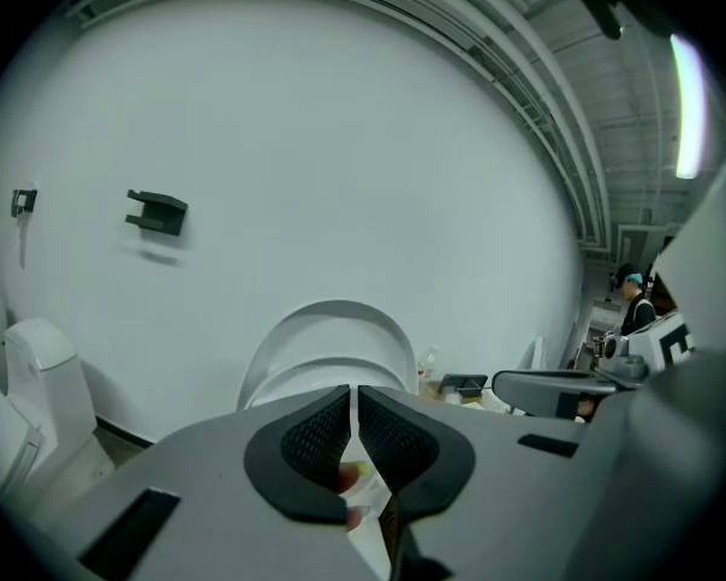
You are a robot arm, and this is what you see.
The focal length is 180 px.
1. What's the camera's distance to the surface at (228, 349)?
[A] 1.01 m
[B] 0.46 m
[B]
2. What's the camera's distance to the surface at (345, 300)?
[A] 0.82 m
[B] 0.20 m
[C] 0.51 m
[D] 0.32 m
[D]
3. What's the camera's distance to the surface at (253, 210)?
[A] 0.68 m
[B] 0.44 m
[B]
